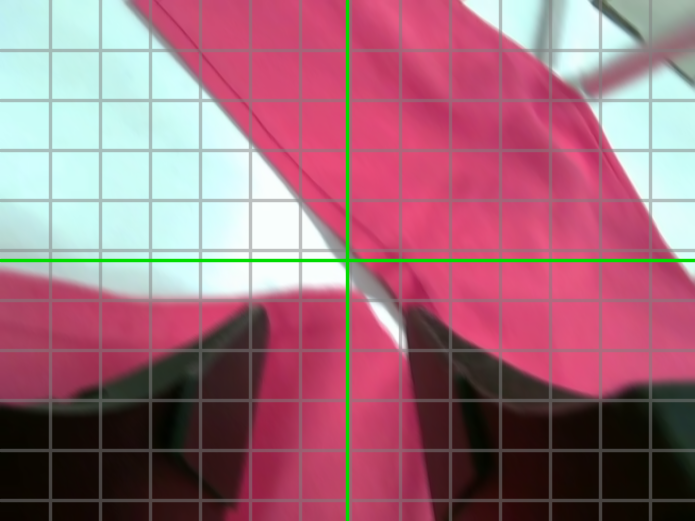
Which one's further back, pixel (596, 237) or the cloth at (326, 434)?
Pixel (596, 237).
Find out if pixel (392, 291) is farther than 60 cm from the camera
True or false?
False.
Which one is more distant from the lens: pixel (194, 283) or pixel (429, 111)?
Pixel (429, 111).
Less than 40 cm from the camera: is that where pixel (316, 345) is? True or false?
True.
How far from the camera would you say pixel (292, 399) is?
21.7 cm.
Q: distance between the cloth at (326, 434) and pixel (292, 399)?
2.5 cm.
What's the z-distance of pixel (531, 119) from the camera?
33.0 cm.
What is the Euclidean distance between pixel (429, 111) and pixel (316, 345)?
19.9 cm.
